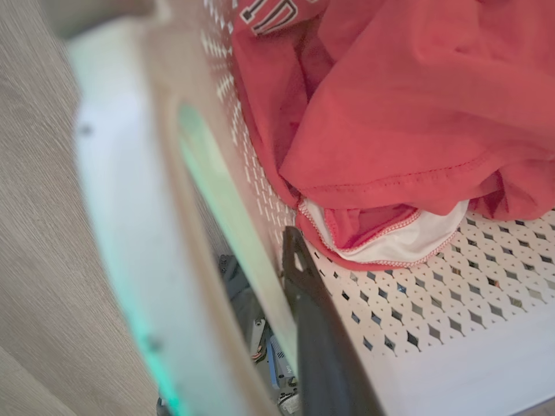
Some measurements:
[request] Is point x=7, y=389 nearer the camera than point x=64, y=178, or is it the reverse? Answer in JSON.
[reply] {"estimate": "point x=64, y=178"}
[request] Point x=43, y=74 or point x=61, y=327, farther from camera? Answer in JSON.
[reply] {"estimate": "point x=61, y=327"}
[request] What's the camera depth reading for point x=21, y=333 (m)? Answer in JSON.
[reply] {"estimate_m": 0.469}
